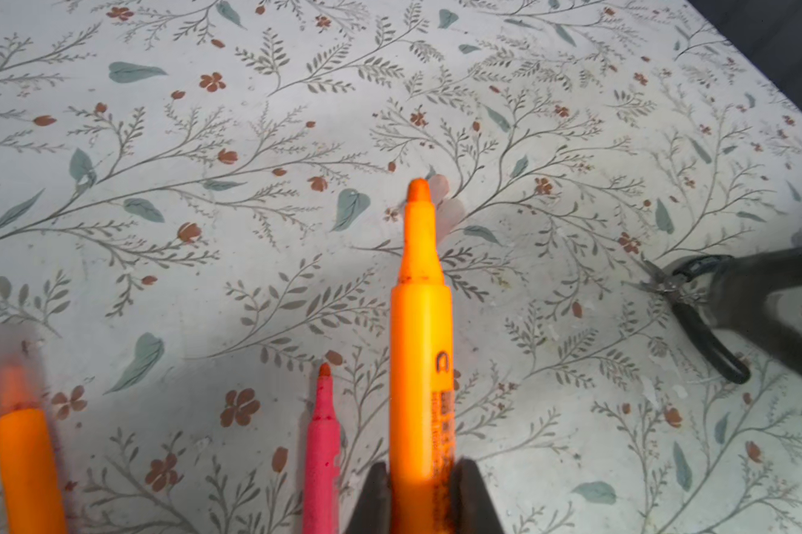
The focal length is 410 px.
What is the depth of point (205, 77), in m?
0.272
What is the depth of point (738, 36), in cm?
55.4
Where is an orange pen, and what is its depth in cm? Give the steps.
Position in the image: (421, 429)
Endpoints: (389, 397), (454, 397)
Apparent size = 454 − 389 = 65 px
Actual size ≈ 1.3 cm
Depth = focal length × actual size / apparent size = 410 × 1.3 / 65 = 8.2 cm
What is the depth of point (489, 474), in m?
0.205
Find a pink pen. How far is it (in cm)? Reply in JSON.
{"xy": [320, 492], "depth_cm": 17.2}
